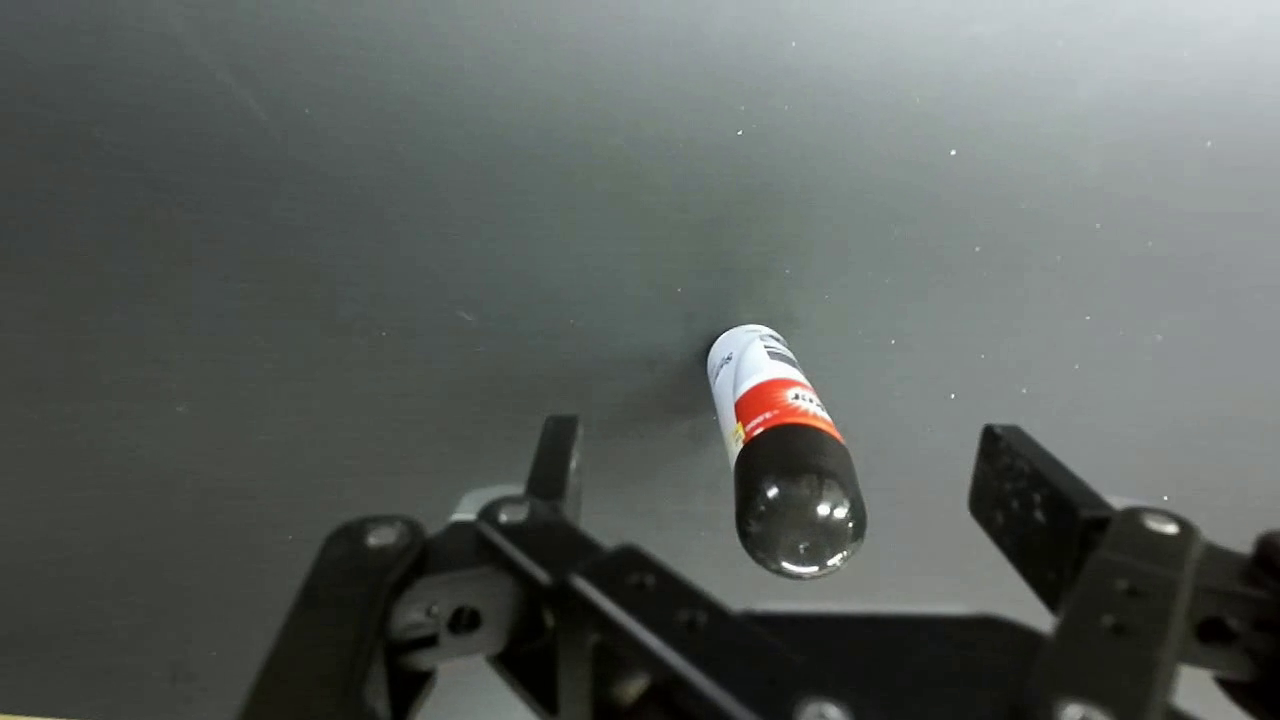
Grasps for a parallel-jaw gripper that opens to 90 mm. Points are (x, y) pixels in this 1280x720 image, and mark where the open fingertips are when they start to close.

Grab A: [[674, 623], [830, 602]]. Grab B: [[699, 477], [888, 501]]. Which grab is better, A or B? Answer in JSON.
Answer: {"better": "B", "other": "misses"}

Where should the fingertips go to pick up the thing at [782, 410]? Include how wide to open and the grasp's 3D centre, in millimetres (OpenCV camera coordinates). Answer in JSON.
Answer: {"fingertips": [[709, 519], [875, 459]], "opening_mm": 74, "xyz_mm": [62, 53, 310]}

